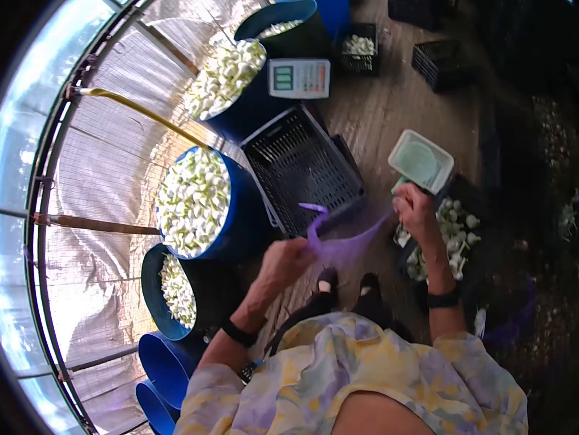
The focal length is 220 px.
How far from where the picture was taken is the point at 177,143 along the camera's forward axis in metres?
2.698

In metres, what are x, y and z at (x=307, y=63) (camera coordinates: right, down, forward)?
(0.048, -0.539, 0.643)

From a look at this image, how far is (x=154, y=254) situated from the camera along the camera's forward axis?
1.340m

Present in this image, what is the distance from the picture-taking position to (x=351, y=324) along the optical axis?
11.14 inches

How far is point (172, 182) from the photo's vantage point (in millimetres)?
1120

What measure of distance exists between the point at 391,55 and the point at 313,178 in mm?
1298

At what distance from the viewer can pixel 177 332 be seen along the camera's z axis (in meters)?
1.213

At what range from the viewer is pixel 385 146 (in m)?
1.191

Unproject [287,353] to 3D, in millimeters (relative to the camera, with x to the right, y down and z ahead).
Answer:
(-7, 182, 261)

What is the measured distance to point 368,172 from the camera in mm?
1194

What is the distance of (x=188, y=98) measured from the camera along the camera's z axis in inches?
43.75

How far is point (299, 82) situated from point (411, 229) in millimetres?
651

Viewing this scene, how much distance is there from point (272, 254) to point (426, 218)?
0.269m

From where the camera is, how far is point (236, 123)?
1230 millimetres

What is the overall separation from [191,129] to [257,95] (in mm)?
2075

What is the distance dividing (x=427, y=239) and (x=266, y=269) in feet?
0.908

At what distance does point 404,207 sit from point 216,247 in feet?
2.770

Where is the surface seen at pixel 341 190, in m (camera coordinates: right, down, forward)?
(0.213, -0.110, 0.888)
